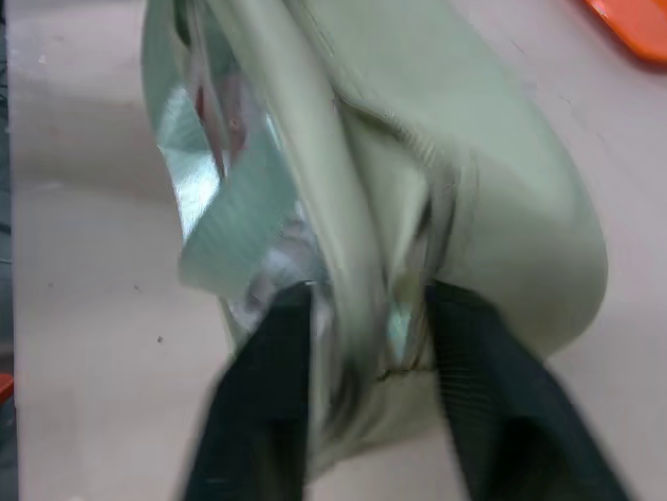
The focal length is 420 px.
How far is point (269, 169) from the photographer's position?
0.320 feet

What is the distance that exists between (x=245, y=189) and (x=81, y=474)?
0.552 feet

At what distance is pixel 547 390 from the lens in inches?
2.54

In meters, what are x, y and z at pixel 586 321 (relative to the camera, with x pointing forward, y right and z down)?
(0.115, 0.070, 0.020)

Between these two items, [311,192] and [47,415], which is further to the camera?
[47,415]

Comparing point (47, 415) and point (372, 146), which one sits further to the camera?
point (47, 415)

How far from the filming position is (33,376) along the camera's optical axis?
0.20 m

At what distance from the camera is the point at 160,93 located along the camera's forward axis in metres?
0.20

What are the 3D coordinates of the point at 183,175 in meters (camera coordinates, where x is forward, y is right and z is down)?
(0.193, -0.070, -0.035)

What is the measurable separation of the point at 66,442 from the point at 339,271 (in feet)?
0.63

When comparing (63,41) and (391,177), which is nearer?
(391,177)

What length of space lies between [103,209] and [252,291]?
0.561ft

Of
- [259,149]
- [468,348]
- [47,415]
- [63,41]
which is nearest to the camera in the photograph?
[468,348]

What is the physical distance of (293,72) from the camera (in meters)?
0.09

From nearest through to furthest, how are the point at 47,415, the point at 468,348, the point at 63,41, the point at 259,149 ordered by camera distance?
the point at 468,348
the point at 259,149
the point at 47,415
the point at 63,41

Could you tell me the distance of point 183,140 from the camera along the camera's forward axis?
0.646 ft

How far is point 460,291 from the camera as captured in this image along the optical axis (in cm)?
8.7

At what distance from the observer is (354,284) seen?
0.08 meters

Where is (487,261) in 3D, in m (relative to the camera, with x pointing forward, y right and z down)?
(0.094, 0.035, 0.003)

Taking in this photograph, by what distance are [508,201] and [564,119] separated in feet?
0.86

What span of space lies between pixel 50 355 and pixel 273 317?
0.20 meters

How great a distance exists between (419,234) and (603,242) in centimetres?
6.4

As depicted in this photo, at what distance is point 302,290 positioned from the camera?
8.3 centimetres
